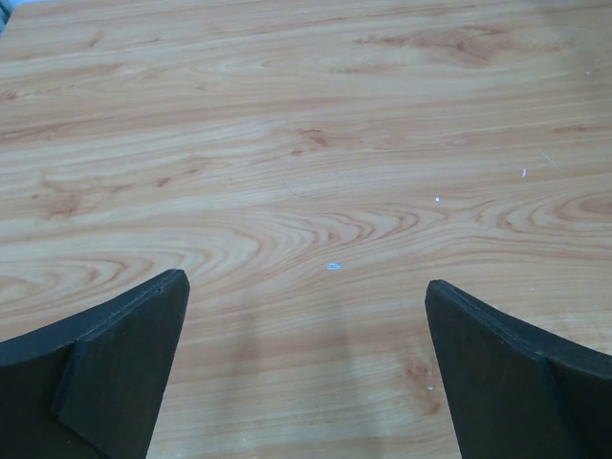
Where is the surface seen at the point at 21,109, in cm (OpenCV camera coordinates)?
(-23.7, -10.0, 34.2)

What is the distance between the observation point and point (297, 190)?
0.279 m

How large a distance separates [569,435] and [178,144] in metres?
0.295

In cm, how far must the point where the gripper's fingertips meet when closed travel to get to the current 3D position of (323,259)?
10.1

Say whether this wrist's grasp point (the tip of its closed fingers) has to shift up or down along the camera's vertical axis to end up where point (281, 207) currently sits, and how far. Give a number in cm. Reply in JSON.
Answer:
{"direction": "up", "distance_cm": 3.5}

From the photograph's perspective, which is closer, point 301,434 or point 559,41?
point 301,434

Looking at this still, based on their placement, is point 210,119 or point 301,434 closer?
point 301,434

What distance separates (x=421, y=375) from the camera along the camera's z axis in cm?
21.0

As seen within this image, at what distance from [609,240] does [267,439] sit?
227 millimetres

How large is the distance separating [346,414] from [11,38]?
457mm

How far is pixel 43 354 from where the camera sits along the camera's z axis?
7.5cm

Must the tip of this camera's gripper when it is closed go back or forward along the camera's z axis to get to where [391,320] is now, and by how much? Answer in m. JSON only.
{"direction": "forward", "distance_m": 0.077}

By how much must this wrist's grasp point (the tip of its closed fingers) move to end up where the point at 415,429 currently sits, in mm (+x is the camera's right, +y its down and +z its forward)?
(53, 77, 47)

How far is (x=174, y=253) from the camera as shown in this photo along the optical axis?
0.258 metres

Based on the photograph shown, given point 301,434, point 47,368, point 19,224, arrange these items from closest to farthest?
point 47,368 → point 301,434 → point 19,224

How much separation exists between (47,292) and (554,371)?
0.881 feet

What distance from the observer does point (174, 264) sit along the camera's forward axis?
0.254 meters

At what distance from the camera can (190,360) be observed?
22.2 cm

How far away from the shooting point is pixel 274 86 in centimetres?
33.7

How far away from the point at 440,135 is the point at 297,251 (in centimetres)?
13.8

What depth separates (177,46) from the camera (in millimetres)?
376

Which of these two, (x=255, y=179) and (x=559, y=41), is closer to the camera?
(x=255, y=179)

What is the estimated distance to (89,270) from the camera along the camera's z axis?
25.6 centimetres

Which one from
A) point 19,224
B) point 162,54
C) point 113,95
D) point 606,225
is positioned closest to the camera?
point 606,225

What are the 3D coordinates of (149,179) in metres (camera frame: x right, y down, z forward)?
(-0.111, -0.035, 0.292)

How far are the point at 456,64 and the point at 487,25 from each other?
0.065 metres

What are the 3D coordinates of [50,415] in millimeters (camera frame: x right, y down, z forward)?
(-46, 33, 73)
